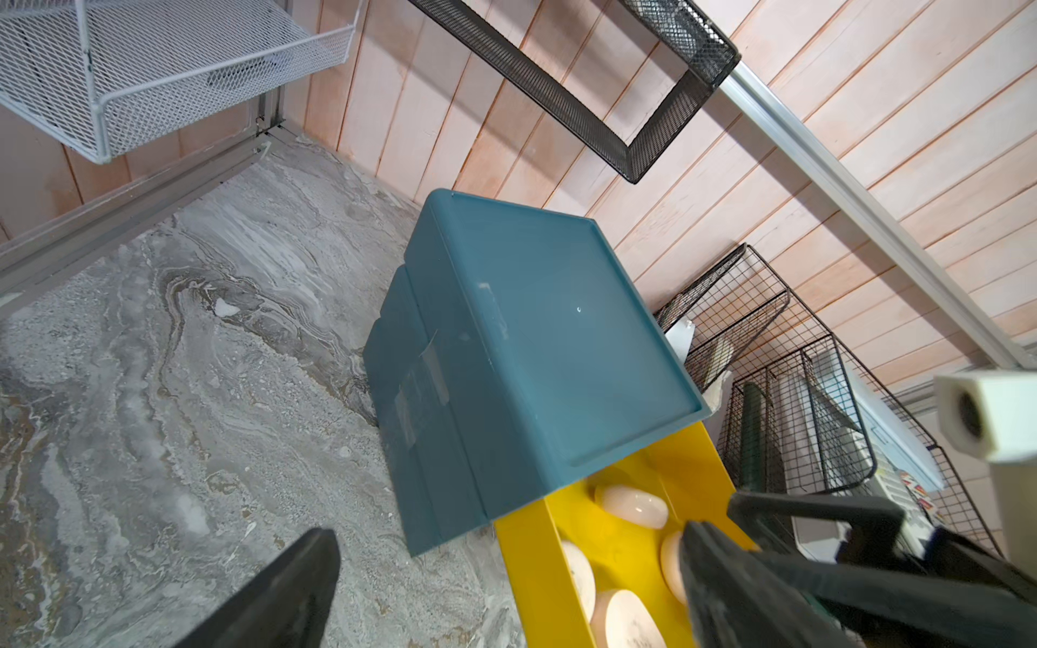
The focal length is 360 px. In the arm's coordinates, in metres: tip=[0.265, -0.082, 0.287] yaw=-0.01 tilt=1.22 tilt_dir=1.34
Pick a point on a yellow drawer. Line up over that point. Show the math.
Yellow drawer: pixel (678, 468)
Where the gripper would land: (327, 613)
Offset right in the image ~ 0.229 m
Offset up in the image ~ 0.090 m
Image right, in the arm's axes = (cos(yaw), sin(yaw)) = (cos(-0.01), sin(-0.01)) = (1.000, -0.010)
Image up, in the arm's axes = (-sin(yaw), cos(yaw)) = (0.010, 1.000)
Move = offset right * image right + offset up * image up = 0.229 * (1.000, -0.010) + 0.090 * (0.010, 1.000) = (0.230, 0.088) m
New position = tip + move = (0.265, -0.082) + (0.230, 0.088) = (0.495, 0.006) m
Length of the move = sqrt(0.230**2 + 0.088**2) = 0.246 m
Lined up to begin with (within 0.02 m)? 0.246 >= 0.02, so no
